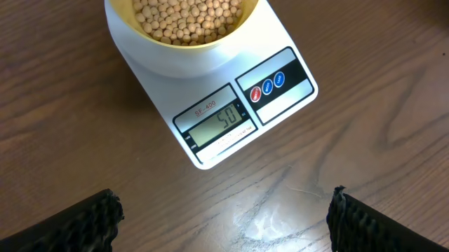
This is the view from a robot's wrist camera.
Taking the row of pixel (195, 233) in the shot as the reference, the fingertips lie above it.
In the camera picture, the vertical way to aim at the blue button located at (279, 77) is up.
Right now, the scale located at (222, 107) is 5 inches from the gripper tips.
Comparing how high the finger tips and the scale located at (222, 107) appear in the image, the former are lower.
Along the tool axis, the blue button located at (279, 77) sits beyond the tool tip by 6 inches.
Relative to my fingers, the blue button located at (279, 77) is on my right.
